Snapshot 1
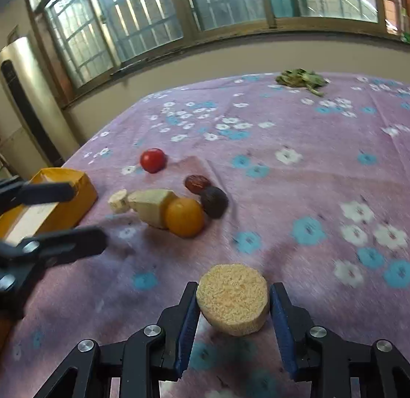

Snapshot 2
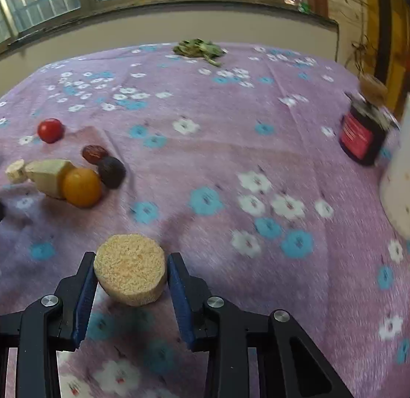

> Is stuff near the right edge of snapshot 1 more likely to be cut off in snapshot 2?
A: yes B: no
B
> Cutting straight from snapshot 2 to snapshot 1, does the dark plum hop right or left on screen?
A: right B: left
A
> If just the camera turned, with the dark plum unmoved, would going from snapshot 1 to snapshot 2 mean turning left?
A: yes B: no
B
